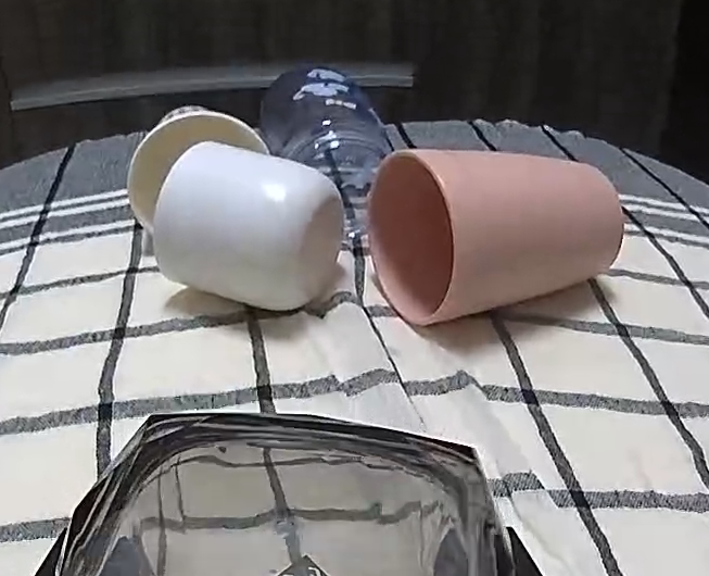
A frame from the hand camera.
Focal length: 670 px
From the camera's viewpoint, the closer of the spot at (287, 0) and the spot at (519, 448) is the spot at (519, 448).
The estimated depth of the spot at (688, 443) from the camera is 23.3cm.
The distance between the lens and the spot at (252, 58) is 90.4cm.
The spot at (647, 496) and the spot at (699, 520) are 2.1cm apart.
The estimated depth of the spot at (647, 496) from the camera is 21.0cm.
